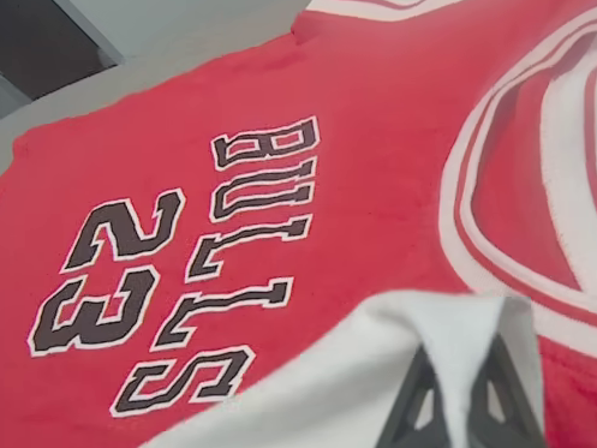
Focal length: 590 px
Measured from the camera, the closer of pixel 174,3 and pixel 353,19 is pixel 353,19.
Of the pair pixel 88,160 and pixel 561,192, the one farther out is pixel 88,160.
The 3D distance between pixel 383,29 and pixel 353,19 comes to 2.5 centimeters.
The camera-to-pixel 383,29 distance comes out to 31.9 centimeters.
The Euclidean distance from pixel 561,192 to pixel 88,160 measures 32.4 centimeters.
